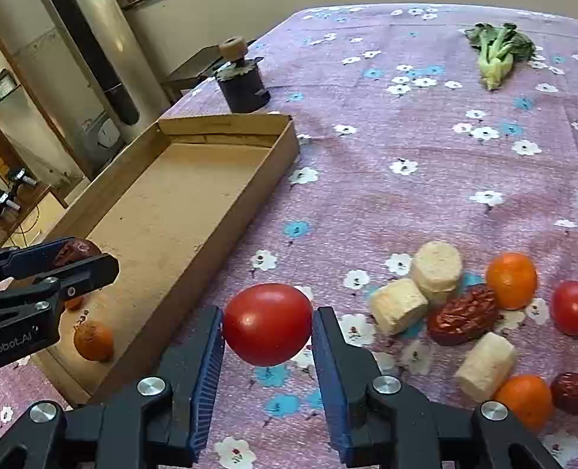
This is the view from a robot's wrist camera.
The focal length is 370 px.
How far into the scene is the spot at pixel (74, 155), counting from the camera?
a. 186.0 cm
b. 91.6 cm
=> a
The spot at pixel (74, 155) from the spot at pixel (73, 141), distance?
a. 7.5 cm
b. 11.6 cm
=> b
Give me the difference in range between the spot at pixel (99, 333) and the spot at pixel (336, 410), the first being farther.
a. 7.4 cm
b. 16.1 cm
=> b
